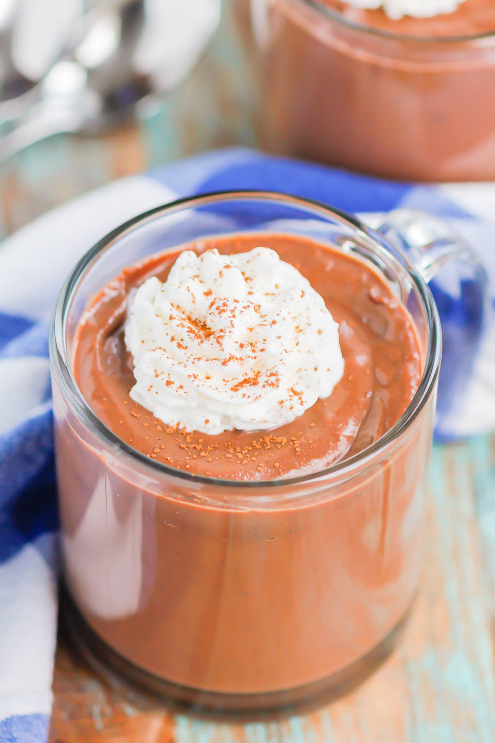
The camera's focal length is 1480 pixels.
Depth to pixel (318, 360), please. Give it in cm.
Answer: 31.5 cm
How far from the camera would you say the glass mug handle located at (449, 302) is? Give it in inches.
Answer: 15.3 in
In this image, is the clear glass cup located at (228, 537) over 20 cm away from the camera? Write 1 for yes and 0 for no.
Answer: 1
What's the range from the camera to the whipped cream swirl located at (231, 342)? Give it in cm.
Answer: 31.8 cm
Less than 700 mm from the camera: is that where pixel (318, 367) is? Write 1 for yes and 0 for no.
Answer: 1
